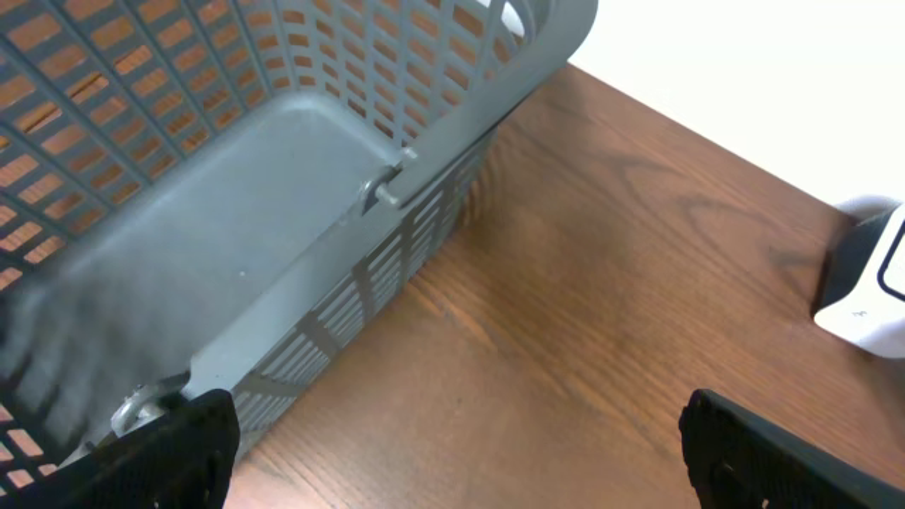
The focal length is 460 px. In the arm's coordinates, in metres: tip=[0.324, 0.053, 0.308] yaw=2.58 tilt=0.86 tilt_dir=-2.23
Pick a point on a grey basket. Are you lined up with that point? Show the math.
Grey basket: pixel (277, 122)
Where the gripper would land if it went straight down: (410, 442)
Offset right in the picture ≈ -0.149 m
Offset up in the picture ≈ 0.297 m
Picture right, in the arm's axes = (cos(yaw), sin(yaw)) = (cos(2.58), sin(2.58)) = (-0.846, 0.533)
Picture up, in the arm's axes = (-sin(yaw), cos(yaw)) = (-0.533, -0.846)
Move = offset right × picture right + offset up × picture up = -0.149 × (-0.846, 0.533) + 0.297 × (-0.533, -0.846) = (-0.032, -0.331) m
Goal = tip + move = (0.324, 0.053) + (-0.032, -0.331) = (0.292, -0.278) m
Distance to move = √((-0.032)² + (-0.331)²) = 0.333 m
Lined up (within 0.02 m)? 0.333 ≥ 0.02, so no
